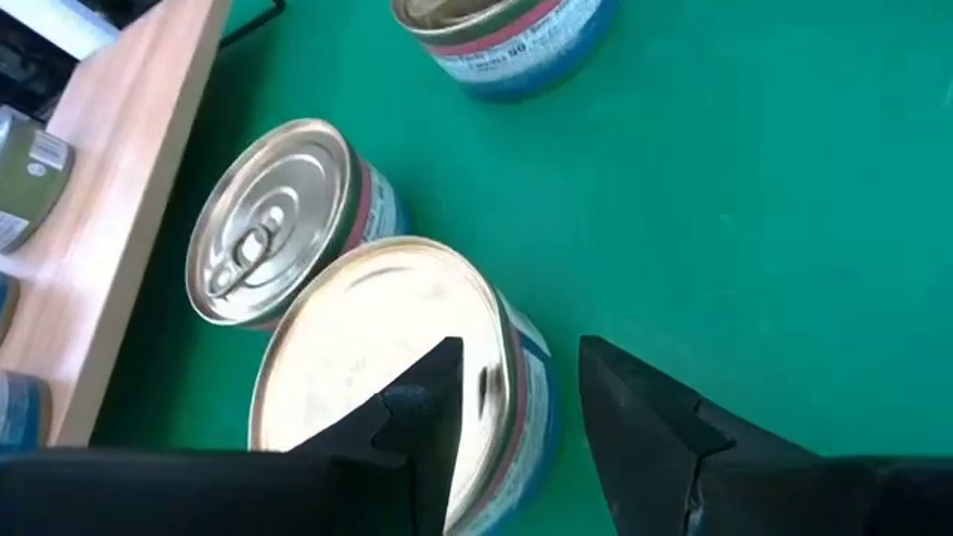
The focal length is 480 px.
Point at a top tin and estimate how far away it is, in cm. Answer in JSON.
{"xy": [276, 218], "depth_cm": 18.1}
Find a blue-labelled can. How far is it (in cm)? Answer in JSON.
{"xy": [508, 45], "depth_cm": 17.4}
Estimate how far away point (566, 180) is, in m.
0.174
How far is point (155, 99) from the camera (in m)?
0.280
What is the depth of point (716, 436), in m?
0.063
